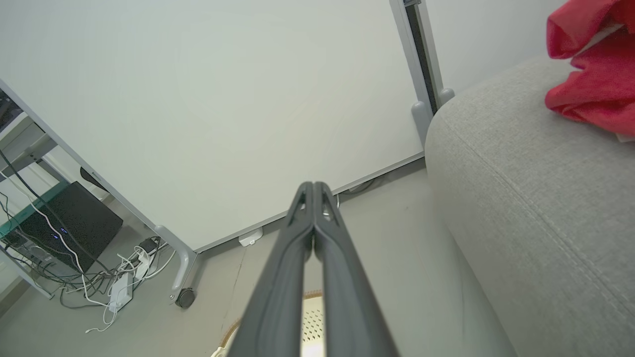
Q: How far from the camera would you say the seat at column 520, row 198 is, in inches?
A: 8.9 inches.
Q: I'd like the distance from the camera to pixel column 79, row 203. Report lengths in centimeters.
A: 171.7 centimeters.
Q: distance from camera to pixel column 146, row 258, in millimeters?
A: 1182 millimeters.
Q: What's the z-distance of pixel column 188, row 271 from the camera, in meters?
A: 0.887 meters.
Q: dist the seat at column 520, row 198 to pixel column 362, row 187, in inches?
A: 26.2 inches.
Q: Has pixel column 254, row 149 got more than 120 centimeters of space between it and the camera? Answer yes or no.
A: No.
